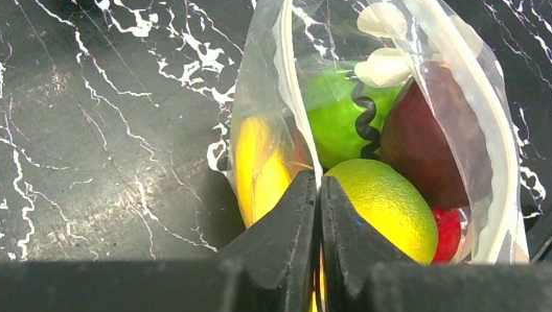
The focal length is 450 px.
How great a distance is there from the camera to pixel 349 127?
0.760 ft

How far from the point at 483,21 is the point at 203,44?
32.0 cm

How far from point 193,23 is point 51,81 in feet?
0.35

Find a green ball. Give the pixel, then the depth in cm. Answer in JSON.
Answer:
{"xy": [338, 117], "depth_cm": 22.8}

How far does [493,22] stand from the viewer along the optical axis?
48.1 centimetres

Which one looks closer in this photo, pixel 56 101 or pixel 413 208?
pixel 413 208

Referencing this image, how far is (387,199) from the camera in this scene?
21.7 centimetres

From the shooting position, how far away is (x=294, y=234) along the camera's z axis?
93mm

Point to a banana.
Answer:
(254, 173)

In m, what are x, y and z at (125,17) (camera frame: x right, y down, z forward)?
(-0.107, -0.100, 0.332)

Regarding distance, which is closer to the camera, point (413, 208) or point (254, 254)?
point (254, 254)

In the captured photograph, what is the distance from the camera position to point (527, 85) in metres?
0.47

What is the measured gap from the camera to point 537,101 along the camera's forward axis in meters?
0.47

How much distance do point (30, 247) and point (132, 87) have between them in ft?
0.38

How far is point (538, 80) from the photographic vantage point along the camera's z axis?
480 millimetres

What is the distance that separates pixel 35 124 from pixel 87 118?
0.03m

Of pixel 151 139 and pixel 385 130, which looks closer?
pixel 385 130

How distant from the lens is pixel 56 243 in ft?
0.91

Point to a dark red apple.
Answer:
(428, 137)

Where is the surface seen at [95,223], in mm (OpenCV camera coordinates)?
(-107, 40, 287)

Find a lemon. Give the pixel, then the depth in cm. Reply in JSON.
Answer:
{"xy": [385, 205], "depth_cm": 21.5}
